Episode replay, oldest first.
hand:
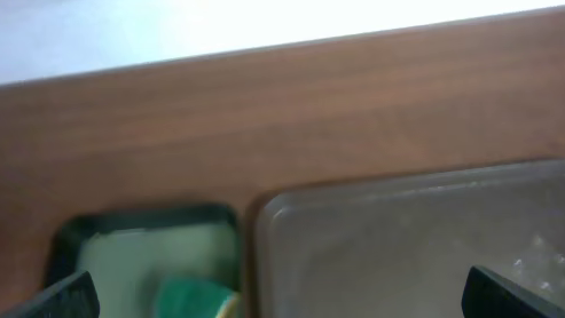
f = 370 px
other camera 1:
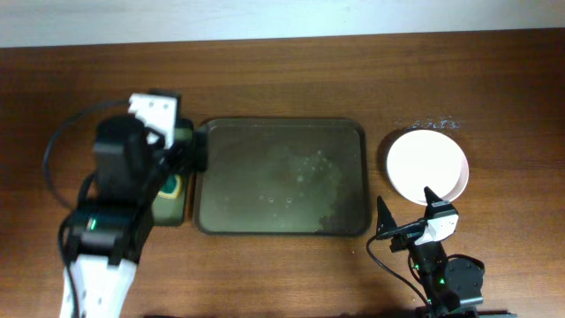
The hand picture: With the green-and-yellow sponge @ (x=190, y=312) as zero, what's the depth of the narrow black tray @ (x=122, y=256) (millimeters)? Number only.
62
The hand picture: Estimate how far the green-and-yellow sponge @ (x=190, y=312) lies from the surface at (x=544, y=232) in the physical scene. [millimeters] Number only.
375
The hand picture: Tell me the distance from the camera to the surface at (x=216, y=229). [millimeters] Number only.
410
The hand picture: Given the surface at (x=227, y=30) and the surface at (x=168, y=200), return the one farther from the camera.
surface at (x=227, y=30)
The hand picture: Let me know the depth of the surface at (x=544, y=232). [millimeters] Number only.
396
